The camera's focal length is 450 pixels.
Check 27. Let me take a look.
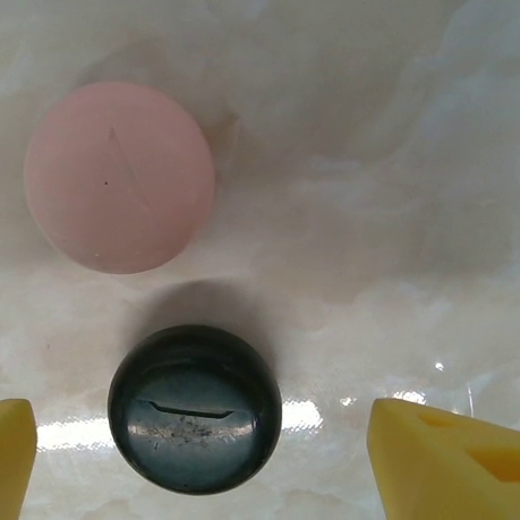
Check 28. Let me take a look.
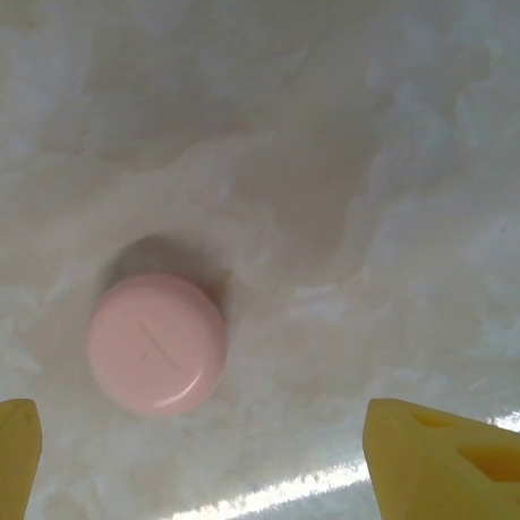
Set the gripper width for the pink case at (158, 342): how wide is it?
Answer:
4.8 centimeters
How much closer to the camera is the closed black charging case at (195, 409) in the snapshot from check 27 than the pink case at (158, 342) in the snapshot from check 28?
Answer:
2.5 centimeters
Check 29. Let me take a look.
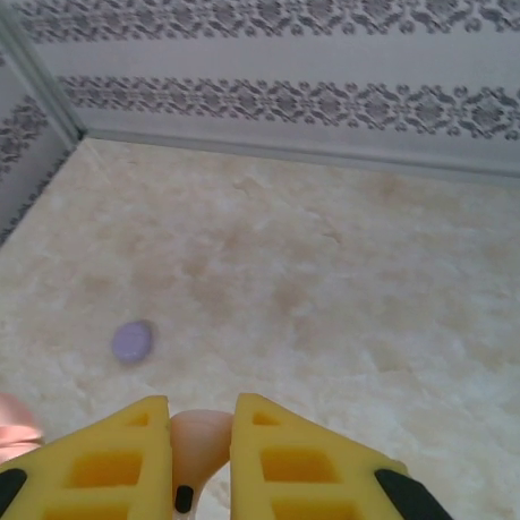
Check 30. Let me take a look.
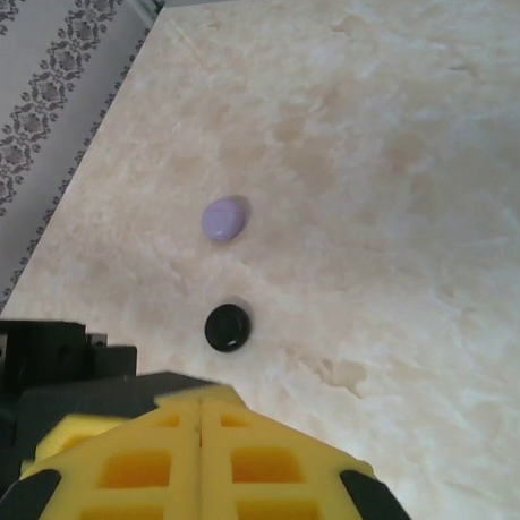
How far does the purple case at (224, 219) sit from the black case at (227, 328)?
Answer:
12.2 centimeters
